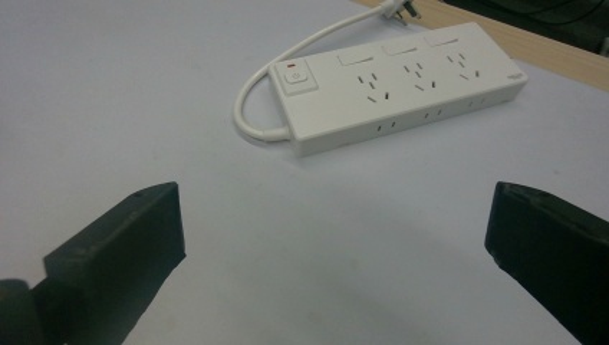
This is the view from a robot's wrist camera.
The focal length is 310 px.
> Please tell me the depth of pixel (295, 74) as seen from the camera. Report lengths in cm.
Somewhere near 26.1 cm.
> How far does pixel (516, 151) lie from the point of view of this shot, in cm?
I'd estimate 25.9 cm.
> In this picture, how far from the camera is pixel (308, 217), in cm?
The camera is 22.6 cm from pixel (308, 217).
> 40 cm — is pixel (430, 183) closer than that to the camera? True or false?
true
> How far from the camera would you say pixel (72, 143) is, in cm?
I'd say 25.3 cm.
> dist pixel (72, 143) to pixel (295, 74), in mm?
191 mm or so.
